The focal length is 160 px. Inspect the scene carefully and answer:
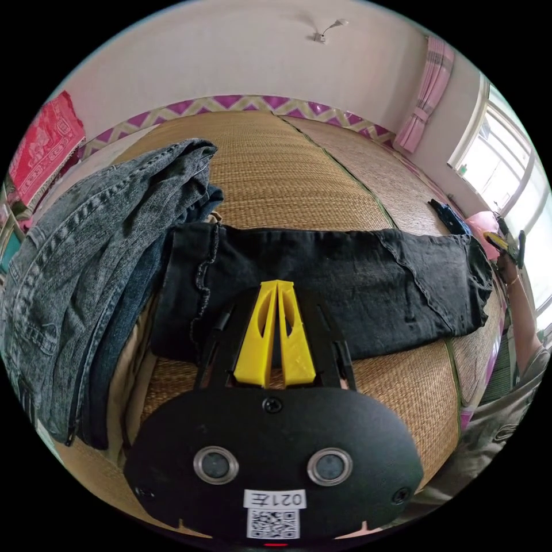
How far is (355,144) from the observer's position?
1038 millimetres

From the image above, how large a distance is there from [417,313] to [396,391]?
17.2cm

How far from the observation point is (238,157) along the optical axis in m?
0.489

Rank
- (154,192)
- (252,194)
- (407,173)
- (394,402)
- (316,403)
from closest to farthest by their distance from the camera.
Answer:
(316,403)
(154,192)
(394,402)
(252,194)
(407,173)

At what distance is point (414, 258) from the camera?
1.129ft

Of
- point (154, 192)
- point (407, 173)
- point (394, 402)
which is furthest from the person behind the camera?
point (407, 173)

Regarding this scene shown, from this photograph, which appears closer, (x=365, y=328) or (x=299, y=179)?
(x=365, y=328)

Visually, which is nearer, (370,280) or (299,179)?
(370,280)

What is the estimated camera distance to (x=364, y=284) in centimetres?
27.7

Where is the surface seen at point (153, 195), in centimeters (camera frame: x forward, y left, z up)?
(14.7, 15.3, 10.3)

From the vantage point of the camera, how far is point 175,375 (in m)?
0.180

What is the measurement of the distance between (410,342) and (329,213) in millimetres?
347

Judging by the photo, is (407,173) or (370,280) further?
(407,173)

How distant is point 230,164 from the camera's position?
458 mm

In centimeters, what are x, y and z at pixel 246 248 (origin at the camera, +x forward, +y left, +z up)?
(26.7, 5.4, 5.3)

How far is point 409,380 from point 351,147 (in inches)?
55.82

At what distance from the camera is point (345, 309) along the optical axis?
9.87 inches

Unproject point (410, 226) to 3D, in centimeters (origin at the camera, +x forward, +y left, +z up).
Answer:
(47.1, -49.6, 20.2)

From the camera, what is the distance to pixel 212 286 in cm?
22.8

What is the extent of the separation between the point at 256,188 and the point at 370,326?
41.3cm

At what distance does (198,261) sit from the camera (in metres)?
0.227

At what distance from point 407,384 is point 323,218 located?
15.89 inches

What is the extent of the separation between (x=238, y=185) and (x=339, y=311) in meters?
0.399
